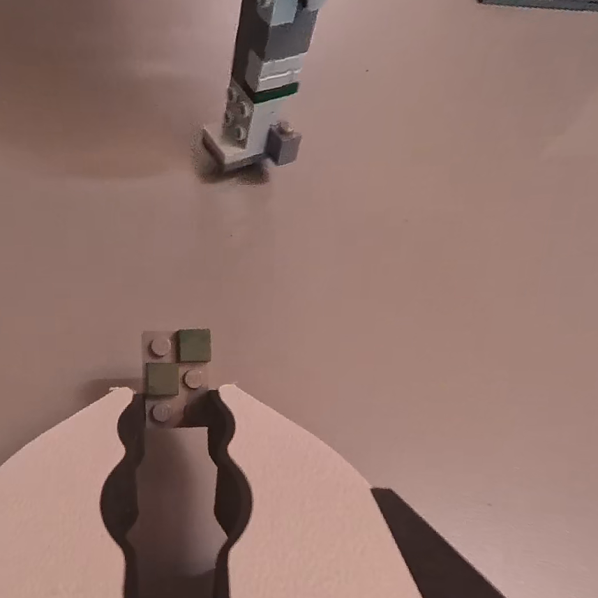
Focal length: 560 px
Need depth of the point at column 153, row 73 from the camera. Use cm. About 24 cm from the camera.
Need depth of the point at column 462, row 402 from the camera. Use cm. About 19 cm from the camera.
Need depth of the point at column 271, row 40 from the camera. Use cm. About 18 cm from the camera.
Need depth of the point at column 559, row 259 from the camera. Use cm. About 23 cm from the camera.
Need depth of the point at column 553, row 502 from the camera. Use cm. About 18 cm from the camera.
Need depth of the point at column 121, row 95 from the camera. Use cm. About 23 cm from the camera.
